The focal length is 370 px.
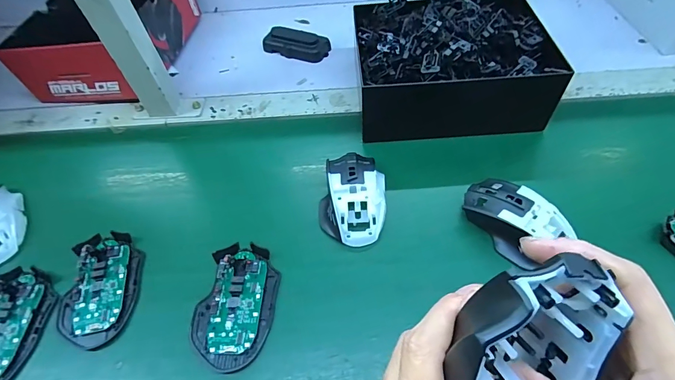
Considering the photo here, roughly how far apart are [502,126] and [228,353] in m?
0.402

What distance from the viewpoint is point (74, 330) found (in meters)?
0.344

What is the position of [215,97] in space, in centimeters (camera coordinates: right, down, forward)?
(-17.8, -13.5, 54.2)

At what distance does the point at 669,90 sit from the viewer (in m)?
0.492

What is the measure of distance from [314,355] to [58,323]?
247mm

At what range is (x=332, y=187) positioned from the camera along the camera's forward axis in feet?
1.286

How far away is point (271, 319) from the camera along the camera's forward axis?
34.7 cm

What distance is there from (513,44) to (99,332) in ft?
1.734

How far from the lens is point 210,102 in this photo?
535mm

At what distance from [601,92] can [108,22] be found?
0.608 meters

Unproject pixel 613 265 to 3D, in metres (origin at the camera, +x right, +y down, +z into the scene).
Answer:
(0.114, 0.031, 0.152)

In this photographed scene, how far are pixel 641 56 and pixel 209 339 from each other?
688 millimetres

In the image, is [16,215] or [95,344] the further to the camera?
[16,215]

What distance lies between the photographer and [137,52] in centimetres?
43.5

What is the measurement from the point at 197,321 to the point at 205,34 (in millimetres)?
500

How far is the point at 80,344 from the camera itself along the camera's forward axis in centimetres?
34.1

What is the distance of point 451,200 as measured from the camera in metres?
0.405

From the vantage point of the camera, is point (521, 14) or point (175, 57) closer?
point (521, 14)

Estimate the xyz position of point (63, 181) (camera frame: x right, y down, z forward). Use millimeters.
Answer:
(-373, -12, 504)

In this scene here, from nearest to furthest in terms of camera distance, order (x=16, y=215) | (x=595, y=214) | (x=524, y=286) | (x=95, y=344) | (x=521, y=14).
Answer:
1. (x=524, y=286)
2. (x=95, y=344)
3. (x=16, y=215)
4. (x=521, y=14)
5. (x=595, y=214)

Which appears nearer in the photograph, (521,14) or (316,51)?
(521,14)

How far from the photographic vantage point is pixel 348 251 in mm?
391

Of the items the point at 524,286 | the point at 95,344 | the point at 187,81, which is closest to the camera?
the point at 524,286
